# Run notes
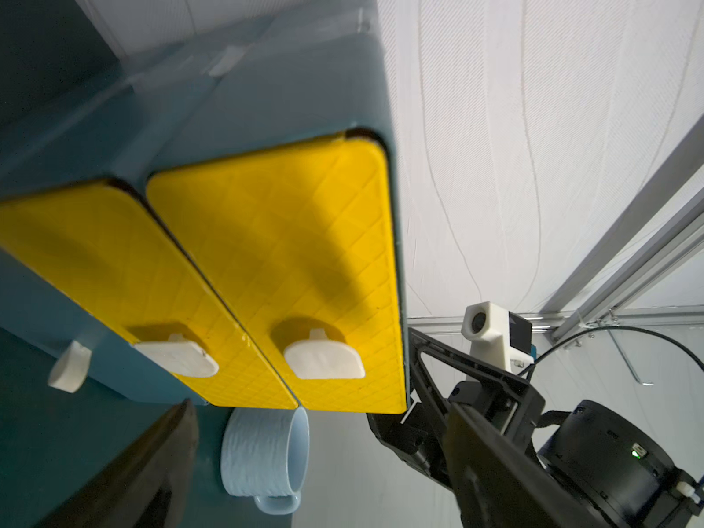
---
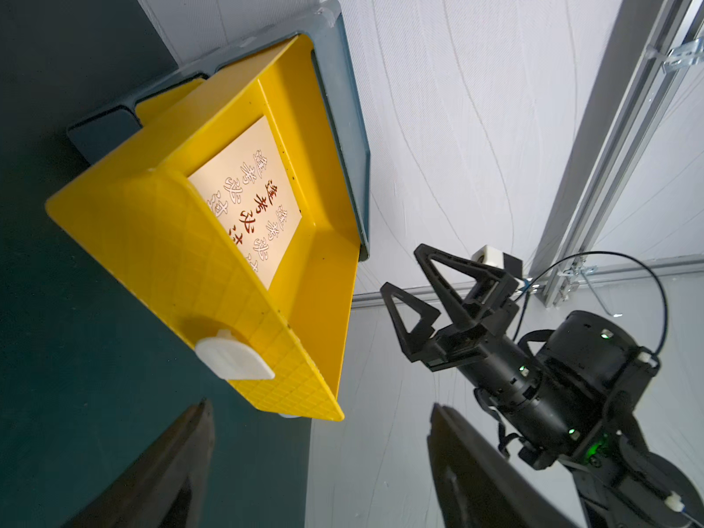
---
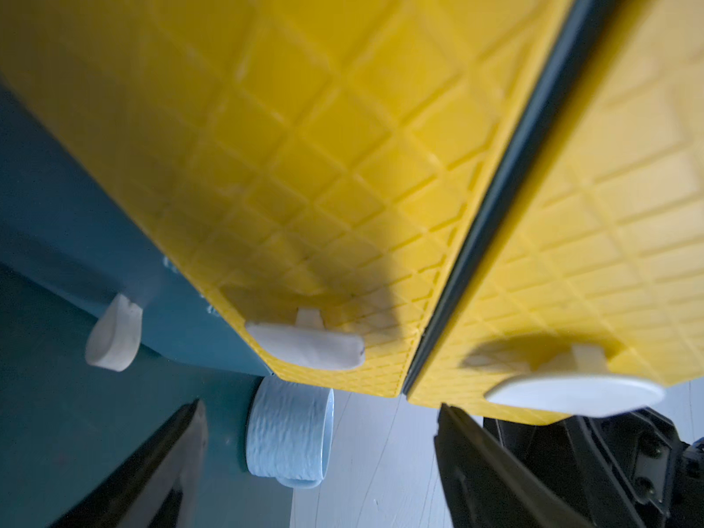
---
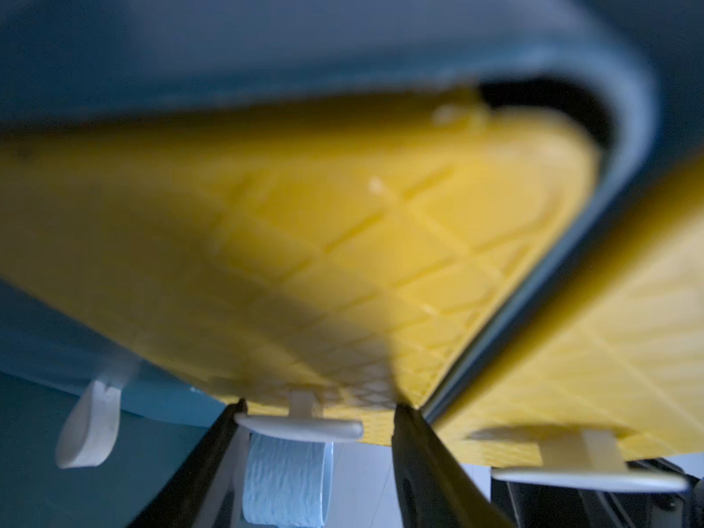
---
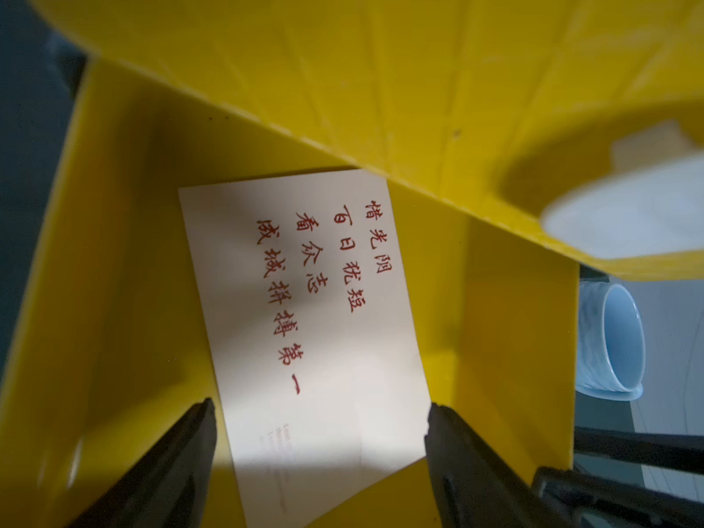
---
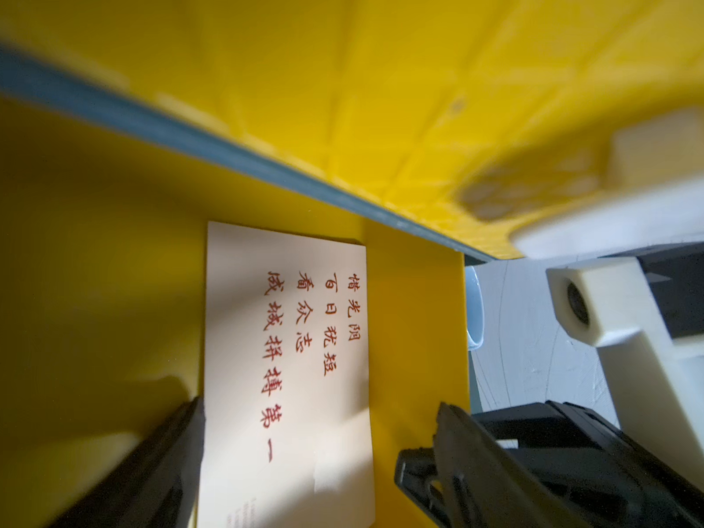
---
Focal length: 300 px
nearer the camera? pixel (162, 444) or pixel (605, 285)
Looking at pixel (162, 444) and pixel (605, 285), what sits nearer the lens is pixel (162, 444).
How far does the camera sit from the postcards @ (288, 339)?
The range from the camera to the postcards @ (288, 339) is 0.123 m.
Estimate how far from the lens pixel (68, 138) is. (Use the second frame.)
Relative to the camera, pixel (68, 138) sits at a depth of 0.224 m.
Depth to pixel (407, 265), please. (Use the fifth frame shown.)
Pixel (407, 265) lies at roughly 0.160 m from the camera.
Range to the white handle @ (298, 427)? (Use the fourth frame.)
The white handle @ (298, 427) is at a depth of 0.082 m.
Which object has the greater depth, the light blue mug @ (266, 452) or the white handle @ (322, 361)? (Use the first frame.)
Of the light blue mug @ (266, 452) and the white handle @ (322, 361), the more remote from the camera is the light blue mug.
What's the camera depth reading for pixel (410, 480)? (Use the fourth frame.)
The camera is separated from pixel (410, 480) by 0.088 m.
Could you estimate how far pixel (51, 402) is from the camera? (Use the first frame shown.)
From where the picture was taken, pixel (51, 402) is about 0.172 m away.
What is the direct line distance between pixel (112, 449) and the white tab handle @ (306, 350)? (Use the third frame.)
The 3D distance between pixel (112, 449) and the white tab handle @ (306, 350) comes to 0.137 m.
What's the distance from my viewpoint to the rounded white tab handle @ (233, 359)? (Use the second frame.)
The estimated depth of the rounded white tab handle @ (233, 359) from the camera is 0.135 m.
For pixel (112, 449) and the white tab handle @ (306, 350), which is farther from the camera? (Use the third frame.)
Seen from the camera, of pixel (112, 449) and the white tab handle @ (306, 350) the further one is pixel (112, 449).
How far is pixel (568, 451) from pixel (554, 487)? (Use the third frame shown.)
distance from pixel (568, 451) to pixel (554, 487) is roughly 0.022 m
